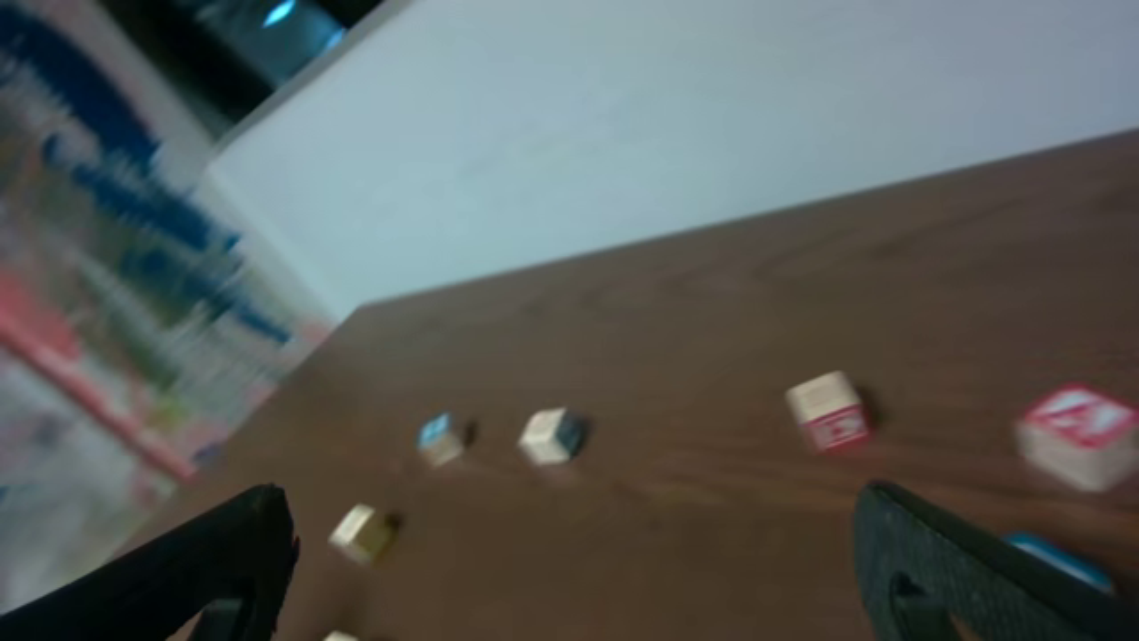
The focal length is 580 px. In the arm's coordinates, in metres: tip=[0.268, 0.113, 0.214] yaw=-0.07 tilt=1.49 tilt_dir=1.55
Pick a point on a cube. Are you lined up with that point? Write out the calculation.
Cube: pixel (1077, 426)
Going straight down, the gripper lands: below the image
Gap right in the image ≈ 0.146 m
Gap up in the image ≈ 0.131 m
Image right, in the arm's axes = (cos(yaw), sin(yaw)) = (cos(-0.07), sin(-0.07)) = (0.998, -0.070)
Image up, in the arm's axes = (-sin(yaw), cos(yaw)) = (0.070, 0.998)
Move = gap right × image right + gap up × image up = 0.146 × (0.998, -0.070) + 0.131 × (0.070, 0.998) = (0.155, 0.121) m
Goal = tip + move = (0.268, 0.113) + (0.155, 0.121) = (0.423, 0.234) m
Distance to move = √(0.155² + 0.121²) = 0.197 m
Lined up (within 0.02 m)? 0.197 ≥ 0.02, so no
